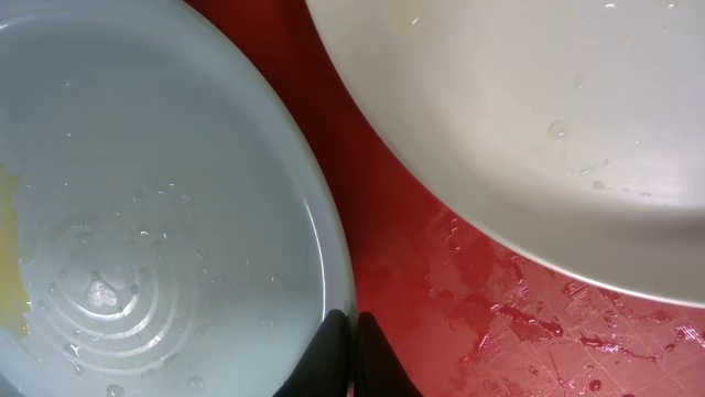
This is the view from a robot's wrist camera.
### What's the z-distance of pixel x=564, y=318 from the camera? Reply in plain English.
The range from the camera to pixel x=564, y=318 is 3.9 inches.

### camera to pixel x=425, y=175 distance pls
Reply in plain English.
The range from the camera to pixel x=425, y=175 is 3.2 inches.

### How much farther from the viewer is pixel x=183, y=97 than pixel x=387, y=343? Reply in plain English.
Behind pixel x=387, y=343, at a greater camera distance, sits pixel x=183, y=97, by 1.3 inches.

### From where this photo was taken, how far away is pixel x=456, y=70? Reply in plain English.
The camera sees pixel x=456, y=70 at a depth of 3.5 inches.

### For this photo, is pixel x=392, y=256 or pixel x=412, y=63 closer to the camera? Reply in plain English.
Between pixel x=392, y=256 and pixel x=412, y=63, the lens is nearest to pixel x=412, y=63.

